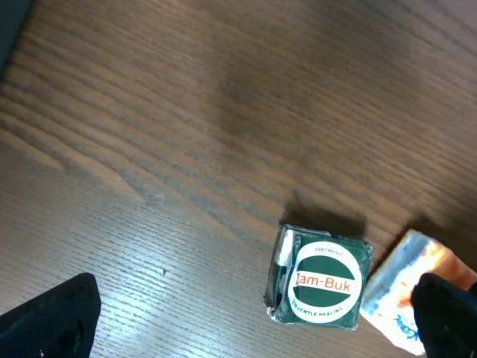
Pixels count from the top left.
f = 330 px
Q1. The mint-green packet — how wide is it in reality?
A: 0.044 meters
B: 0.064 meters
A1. B

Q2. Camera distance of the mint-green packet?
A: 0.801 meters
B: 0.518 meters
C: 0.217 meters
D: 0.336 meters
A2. C

